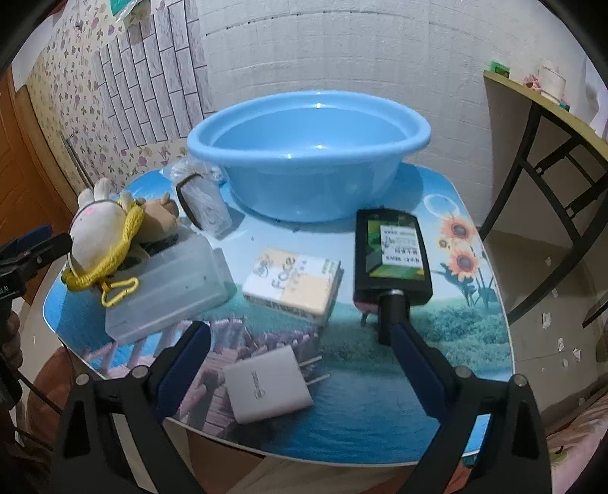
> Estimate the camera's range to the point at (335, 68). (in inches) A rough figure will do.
approx. 21 in
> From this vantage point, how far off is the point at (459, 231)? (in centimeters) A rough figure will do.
approx. 21 cm
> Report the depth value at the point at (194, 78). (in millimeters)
approx. 584 mm
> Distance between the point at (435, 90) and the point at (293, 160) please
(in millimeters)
approx. 704 mm
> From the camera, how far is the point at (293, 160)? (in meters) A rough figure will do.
approx. 0.13 m
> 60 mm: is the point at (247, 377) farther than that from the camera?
yes
